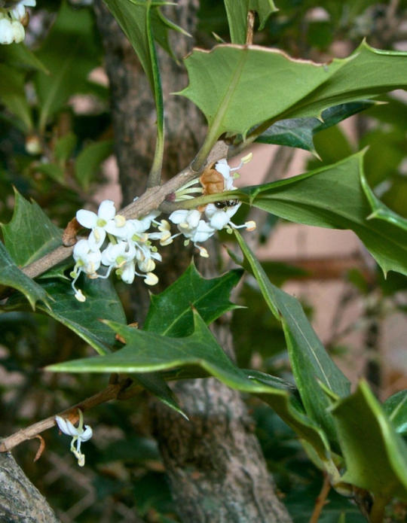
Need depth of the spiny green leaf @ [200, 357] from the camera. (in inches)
5.9 in
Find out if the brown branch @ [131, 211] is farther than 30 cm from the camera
no
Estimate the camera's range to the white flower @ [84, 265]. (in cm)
17.2 cm
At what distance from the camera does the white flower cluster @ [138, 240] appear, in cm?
17.6 cm
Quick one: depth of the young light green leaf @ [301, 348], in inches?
7.0 in
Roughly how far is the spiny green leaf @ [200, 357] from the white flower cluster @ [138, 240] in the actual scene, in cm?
3.6 cm
